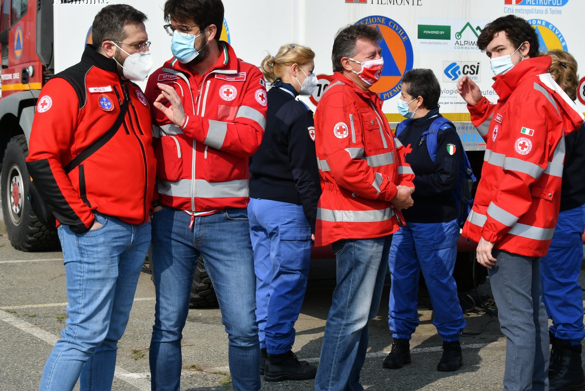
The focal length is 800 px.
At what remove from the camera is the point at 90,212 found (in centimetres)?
313

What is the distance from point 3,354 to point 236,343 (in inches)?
81.5

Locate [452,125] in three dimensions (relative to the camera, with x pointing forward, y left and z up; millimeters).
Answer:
(4987, -1004, 438)

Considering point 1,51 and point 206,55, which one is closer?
point 206,55

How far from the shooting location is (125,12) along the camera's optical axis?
330 cm

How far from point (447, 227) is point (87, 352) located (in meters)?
2.46

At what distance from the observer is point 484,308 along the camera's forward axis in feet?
20.5

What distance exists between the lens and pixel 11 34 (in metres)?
9.19

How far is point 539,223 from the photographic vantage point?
11.9 feet

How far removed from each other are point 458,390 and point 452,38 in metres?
2.60

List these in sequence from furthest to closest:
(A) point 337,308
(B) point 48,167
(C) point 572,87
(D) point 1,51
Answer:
(D) point 1,51 → (C) point 572,87 → (A) point 337,308 → (B) point 48,167

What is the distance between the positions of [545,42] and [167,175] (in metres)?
3.73

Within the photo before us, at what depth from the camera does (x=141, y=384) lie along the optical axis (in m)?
4.40

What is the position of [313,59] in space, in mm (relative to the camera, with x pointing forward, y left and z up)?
(5158, -137, 878)

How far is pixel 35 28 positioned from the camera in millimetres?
8487

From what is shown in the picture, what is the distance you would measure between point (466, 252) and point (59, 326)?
334cm

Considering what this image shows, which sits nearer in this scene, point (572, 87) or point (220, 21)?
point (220, 21)

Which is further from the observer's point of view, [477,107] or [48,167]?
[477,107]

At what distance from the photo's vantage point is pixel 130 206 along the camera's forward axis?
323 cm

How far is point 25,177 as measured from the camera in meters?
8.29

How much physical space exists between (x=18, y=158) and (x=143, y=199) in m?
5.70

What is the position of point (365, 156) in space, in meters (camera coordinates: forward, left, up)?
(3.78, -0.35, 0.19)

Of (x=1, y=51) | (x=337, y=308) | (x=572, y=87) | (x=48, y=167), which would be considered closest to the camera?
(x=48, y=167)
